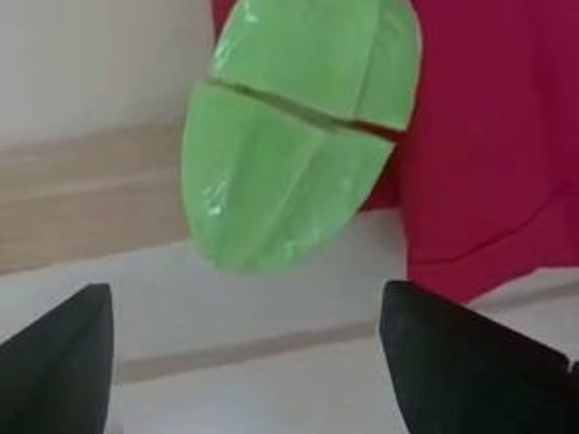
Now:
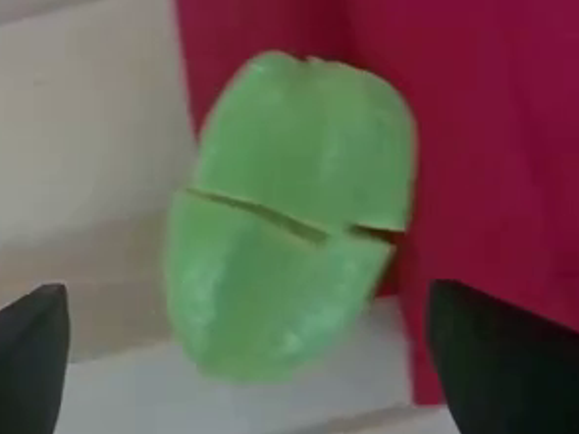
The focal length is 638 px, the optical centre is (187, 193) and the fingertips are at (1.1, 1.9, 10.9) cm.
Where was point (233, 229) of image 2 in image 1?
[248, 119]
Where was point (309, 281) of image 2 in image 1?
[316, 174]
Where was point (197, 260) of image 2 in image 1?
[213, 149]
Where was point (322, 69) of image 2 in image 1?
out of view
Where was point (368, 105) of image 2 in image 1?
[380, 7]
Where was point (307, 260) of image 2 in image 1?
[316, 152]
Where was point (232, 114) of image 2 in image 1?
[251, 9]
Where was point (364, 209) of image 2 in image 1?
[372, 106]
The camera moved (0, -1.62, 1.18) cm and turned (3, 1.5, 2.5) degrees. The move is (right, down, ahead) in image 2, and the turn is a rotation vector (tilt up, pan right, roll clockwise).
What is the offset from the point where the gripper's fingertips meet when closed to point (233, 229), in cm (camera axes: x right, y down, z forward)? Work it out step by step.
Same point in image 1: (248, 119)
Lens distortion: small
Without the rotation = (248, 119) rotated by (-3, -1.5, -2.5) degrees = (228, 151)
Parallax in y = 151 - 229 = -78 px
Pixels from centre = 151 - 193 = -42 px
Depth = (focal length * move down - pixels from centre * move ahead) / parallax = (638 * (-1.62) - (-42) * 1.18) / (-78) = (-1033.56 - (-49.56)) / (-78) = -984 / (-78) = 12.6 cm
Right of the camera = (x - centre x) * depth / focal length = (233 - 187) * 12.6 / 638 = 0.9 cm
Down from the camera = (y - centre y) * depth / focal length = (229 - 193) * 12.6 / 638 = 0.7 cm
Offset = (right, down, depth) - fingertips = (0.9, 0.7, 12.6) - (1.1, 1.9, 10.9) = (-0.2, -1.2, 1.7) cm
Would the fingertips close on that exact spot? no
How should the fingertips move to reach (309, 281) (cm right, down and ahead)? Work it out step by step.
Same point in image 1: (316, 174)
Lens distortion: small
Without the rotation = (316, 174) rotated by (-3, -1.5, -2.5) degrees = (298, 202)
Parallax in y = 202 - 281 = -79 px
Pixels from centre = 202 - 193 = 9 px
Depth = (focal length * move down - pixels from centre * move ahead) / parallax = (638 * (-1.62) - 9 * 1.18) / (-79) = (-1033.56 - 10.62) / (-79) = -1044.18 / (-79) = 13.2 cm
Right of the camera = (x - centre x) * depth / focal length = (309 - 187) * 13.2 / 638 = 2.5 cm
Down from the camera = (y - centre y) * depth / focal length = (281 - 193) * 13.2 / 638 = 1.8 cm
Offset = (right, down, depth) - fingertips = (2.5, 1.8, 13.2) - (1.1, 1.9, 10.9) = (1.4, -0.1, 2.3) cm
Would the fingertips close on that exact spot? no
